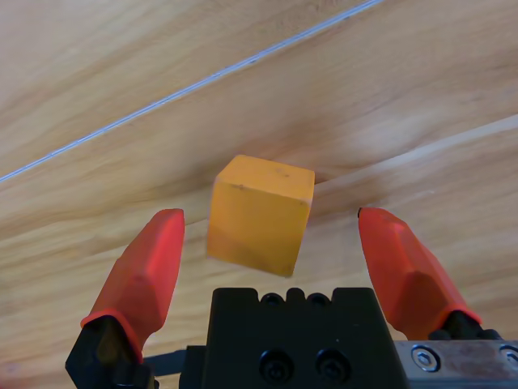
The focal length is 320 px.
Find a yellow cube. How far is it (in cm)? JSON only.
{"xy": [261, 198], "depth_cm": 12.2}
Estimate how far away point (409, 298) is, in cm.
10.5
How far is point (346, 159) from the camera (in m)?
0.155
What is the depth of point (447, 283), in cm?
9.7
